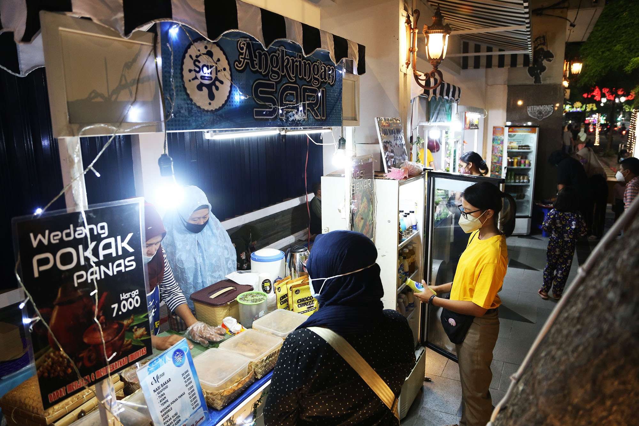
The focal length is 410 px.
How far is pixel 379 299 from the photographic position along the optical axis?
209cm

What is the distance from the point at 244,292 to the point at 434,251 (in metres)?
2.71

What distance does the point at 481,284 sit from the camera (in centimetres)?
327

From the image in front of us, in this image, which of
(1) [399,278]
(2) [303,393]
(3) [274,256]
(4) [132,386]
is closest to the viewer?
(2) [303,393]

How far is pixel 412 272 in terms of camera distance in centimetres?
488

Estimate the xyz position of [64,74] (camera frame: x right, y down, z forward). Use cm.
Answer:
(-104, -56, 168)

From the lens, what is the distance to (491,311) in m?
3.41

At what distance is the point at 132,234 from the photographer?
5.78 ft

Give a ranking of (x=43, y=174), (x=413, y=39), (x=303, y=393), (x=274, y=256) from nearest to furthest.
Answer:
(x=303, y=393) < (x=43, y=174) < (x=274, y=256) < (x=413, y=39)

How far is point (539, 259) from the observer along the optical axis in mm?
8719

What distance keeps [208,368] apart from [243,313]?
664mm

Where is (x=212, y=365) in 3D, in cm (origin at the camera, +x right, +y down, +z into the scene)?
(-63, 89, 242)

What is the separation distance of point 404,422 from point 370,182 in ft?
7.80

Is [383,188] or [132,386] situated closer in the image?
[132,386]

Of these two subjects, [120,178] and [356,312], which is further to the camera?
[120,178]

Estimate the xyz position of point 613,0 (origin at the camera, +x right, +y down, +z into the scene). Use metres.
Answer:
(8.97, -6.47, 12.58)

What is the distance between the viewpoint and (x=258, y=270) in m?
3.80

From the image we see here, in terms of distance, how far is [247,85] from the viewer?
272cm

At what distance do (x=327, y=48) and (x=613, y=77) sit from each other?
85.6ft

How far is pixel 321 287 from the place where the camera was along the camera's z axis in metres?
2.04

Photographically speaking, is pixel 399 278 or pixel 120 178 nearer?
pixel 120 178

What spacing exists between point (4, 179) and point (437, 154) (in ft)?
26.3

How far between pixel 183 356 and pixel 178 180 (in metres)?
2.37
